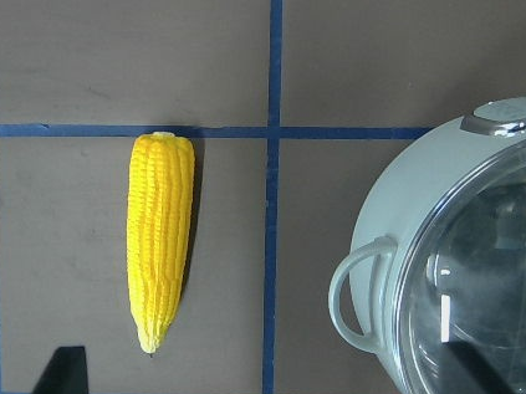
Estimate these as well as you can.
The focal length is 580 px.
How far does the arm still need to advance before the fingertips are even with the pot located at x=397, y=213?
230 millimeters
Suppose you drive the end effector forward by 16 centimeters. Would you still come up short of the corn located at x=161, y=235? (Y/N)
Y
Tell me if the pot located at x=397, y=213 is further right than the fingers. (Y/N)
Y
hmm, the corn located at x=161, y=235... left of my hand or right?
Left
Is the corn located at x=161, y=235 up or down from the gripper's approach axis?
Down
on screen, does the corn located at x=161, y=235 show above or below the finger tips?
Above
